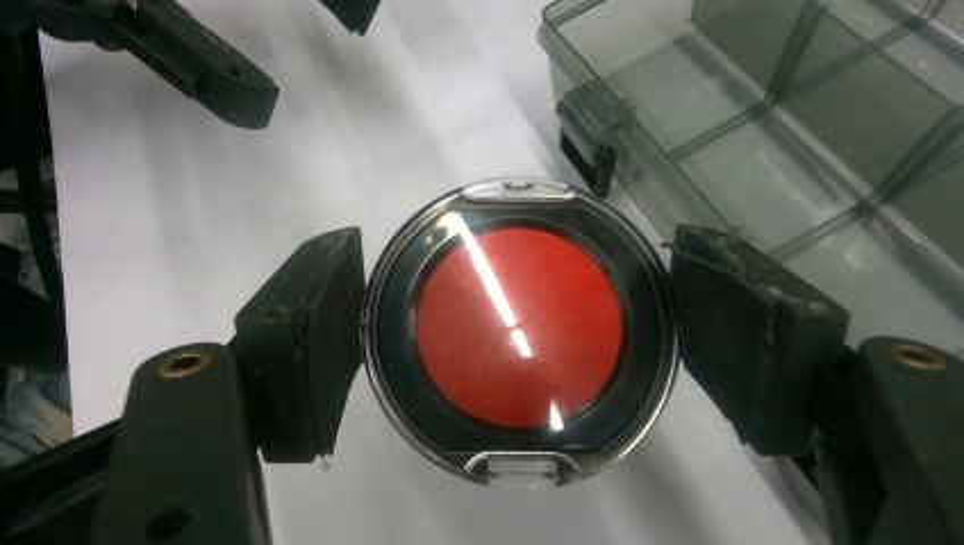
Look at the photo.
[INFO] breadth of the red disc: 37 mm.
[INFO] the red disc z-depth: 89 mm.
